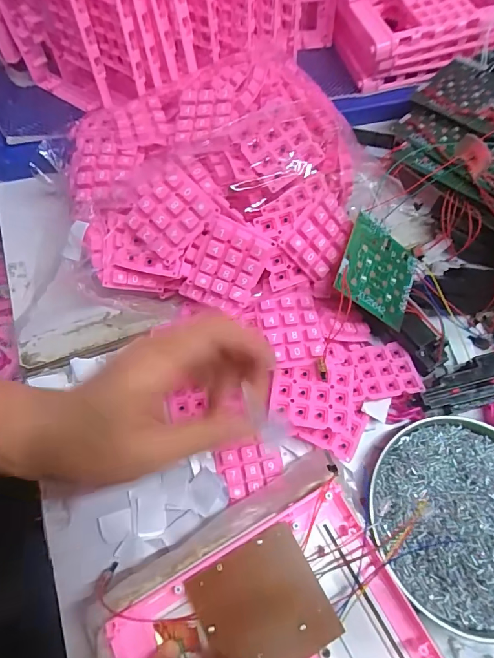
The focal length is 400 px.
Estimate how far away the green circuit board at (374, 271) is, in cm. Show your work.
Endpoints: (360, 213), (398, 330)
True span ≈ 9.6 cm
Span in pixels = √((398 − 360)² + (330 − 213)²) = 123 px
Depth = focal length × true span / span in pixels = 400 × 9.6 / 123 = 31.2 cm
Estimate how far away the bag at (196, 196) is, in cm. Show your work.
Endpoints: (67, 167), (357, 167)
True span ≈ 24.1 cm
Span in pixels = 357 − 67 = 290 px
Depth = focal length × true span / span in pixels = 400 × 24.1 / 290 = 33.2 cm
